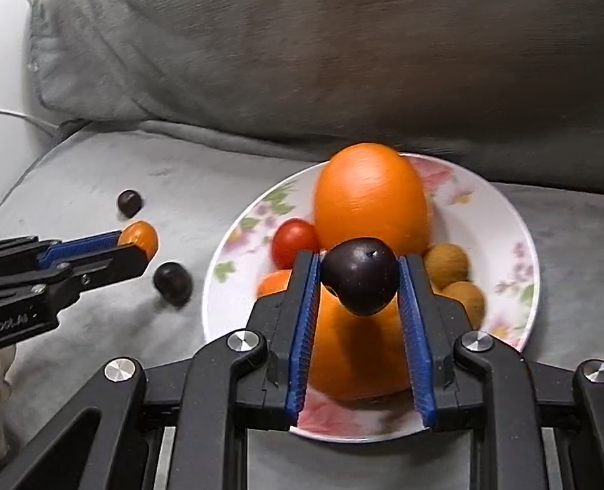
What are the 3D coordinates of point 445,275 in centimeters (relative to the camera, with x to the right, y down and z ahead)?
(7.2, 1.7, 19.7)

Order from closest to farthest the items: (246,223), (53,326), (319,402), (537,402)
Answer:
(537,402) → (53,326) → (319,402) → (246,223)

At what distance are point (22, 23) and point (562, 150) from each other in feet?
2.004

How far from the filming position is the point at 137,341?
257 millimetres

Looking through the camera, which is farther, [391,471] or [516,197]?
[516,197]

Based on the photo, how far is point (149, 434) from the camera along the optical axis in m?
0.076

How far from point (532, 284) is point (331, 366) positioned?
105 millimetres

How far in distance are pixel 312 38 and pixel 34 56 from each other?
0.391 metres

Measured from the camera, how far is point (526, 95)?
0.635ft

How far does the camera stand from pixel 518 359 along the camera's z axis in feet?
0.240

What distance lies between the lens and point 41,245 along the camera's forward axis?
20.9cm

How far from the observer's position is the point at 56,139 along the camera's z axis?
0.473 metres

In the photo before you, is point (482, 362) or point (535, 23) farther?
point (535, 23)

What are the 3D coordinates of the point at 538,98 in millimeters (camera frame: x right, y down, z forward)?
(135, -80, 192)

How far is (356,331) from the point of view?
0.144 meters

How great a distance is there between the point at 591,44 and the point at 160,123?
401mm

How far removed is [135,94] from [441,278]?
1.188 feet

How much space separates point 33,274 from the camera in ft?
0.537

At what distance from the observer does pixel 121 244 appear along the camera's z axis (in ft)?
0.717

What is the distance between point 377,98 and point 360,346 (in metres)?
0.163

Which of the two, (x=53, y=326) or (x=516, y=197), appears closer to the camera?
(x=53, y=326)

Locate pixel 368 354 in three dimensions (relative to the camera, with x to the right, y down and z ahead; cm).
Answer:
(2.3, 4.1, 14.4)

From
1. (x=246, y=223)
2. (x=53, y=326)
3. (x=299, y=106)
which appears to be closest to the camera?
(x=53, y=326)
